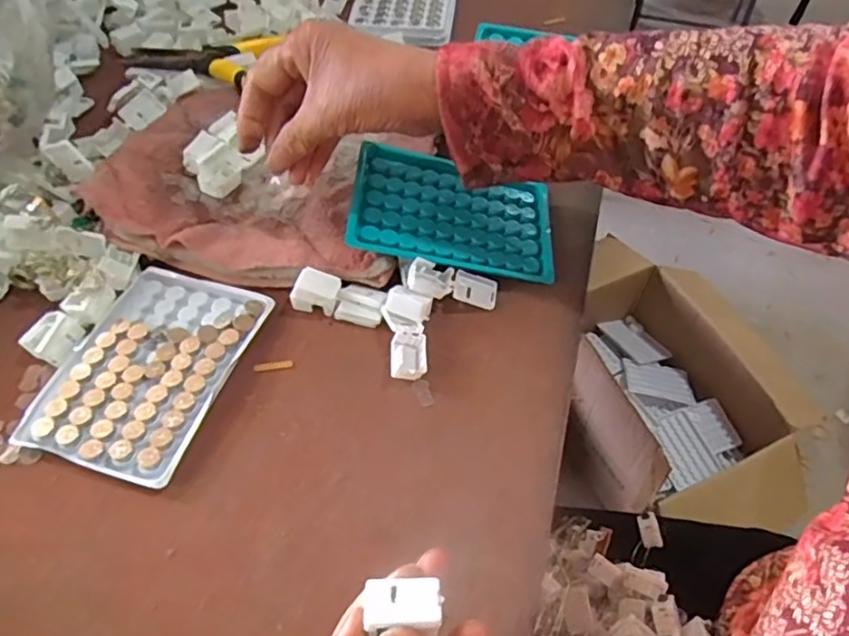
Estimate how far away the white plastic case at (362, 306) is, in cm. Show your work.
Edge pixels: (334, 309), (382, 320)
True span ≈ 3.0 cm
Span in pixels = √((382 − 334)² + (320 − 309)²) = 49 px
Focal length ≈ 630 px
Distance from the camera = focal length × true span / span in pixels = 630 × 3.0 / 49 = 38.6 cm
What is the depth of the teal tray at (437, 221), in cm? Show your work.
Edge pixels: (352, 192), (551, 233)
True span ≈ 13.4 cm
Span in pixels = √((551 − 352)² + (233 − 192)²) = 203 px
Distance from the camera = focal length × true span / span in pixels = 630 × 13.4 / 203 = 41.6 cm
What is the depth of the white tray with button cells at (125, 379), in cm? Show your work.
Edge pixels: (9, 444), (273, 301)
True span ≈ 17.2 cm
Span in pixels = √((273 − 9)² + (444 − 301)²) = 300 px
Distance from the camera = focal length × true span / span in pixels = 630 × 17.2 / 300 = 36.1 cm
